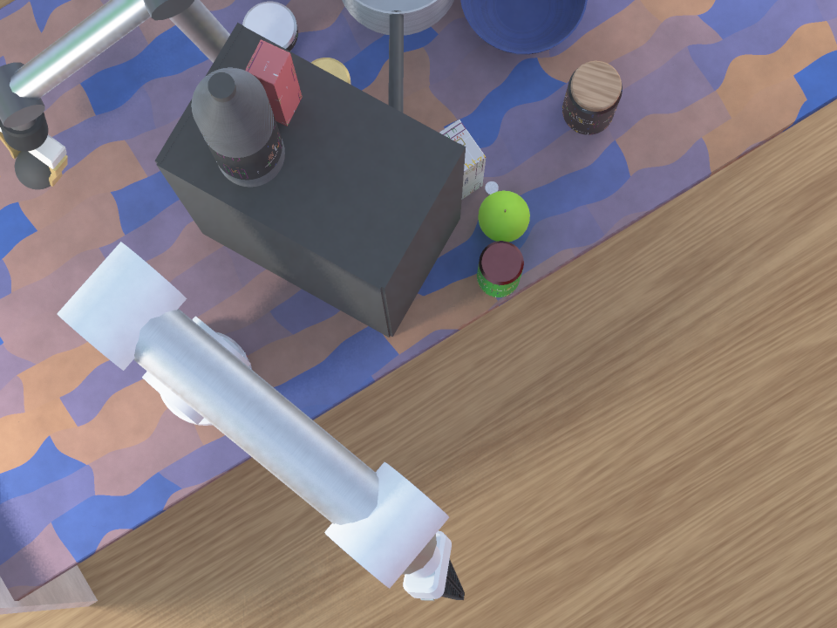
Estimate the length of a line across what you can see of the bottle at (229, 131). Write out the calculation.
True size ≈ 8.8 cm
Edges: (206, 143), (271, 111)
Apparent size = √((271 - 206)² + (143 - 111)²) = 72 px
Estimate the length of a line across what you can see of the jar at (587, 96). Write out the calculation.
True size ≈ 7.7 cm
Edges: (567, 89), (617, 106)
Apparent size = √((617 - 567)² + (106 - 89)²) = 53 px
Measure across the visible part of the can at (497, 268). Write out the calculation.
True size ≈ 6.4 cm
Edges: (479, 264), (521, 274)
Apparent size = √((521 - 479)² + (274 - 264)²) = 43 px
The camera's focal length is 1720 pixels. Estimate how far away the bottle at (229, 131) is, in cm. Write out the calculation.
Depth = focal length · true size / apparent size = 1720 · 8.8 / 72 = 210.2 cm
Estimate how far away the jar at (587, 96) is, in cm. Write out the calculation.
Depth = focal length · true size / apparent size = 1720 · 7.7 / 53 = 249.9 cm
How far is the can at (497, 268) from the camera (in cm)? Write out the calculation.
Depth = focal length · true size / apparent size = 1720 · 6.4 / 43 = 256.0 cm
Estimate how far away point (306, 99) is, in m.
2.215
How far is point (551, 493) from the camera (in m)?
3.201
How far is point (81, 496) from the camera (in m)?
2.589
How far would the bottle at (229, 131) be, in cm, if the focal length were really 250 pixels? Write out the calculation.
Depth = focal length · true size / apparent size = 250 · 8.8 / 72 = 30.6 cm
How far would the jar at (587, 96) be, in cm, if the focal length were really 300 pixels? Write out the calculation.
Depth = focal length · true size / apparent size = 300 · 7.7 / 53 = 43.6 cm
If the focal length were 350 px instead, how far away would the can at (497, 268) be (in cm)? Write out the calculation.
Depth = focal length · true size / apparent size = 350 · 6.4 / 43 = 52.1 cm
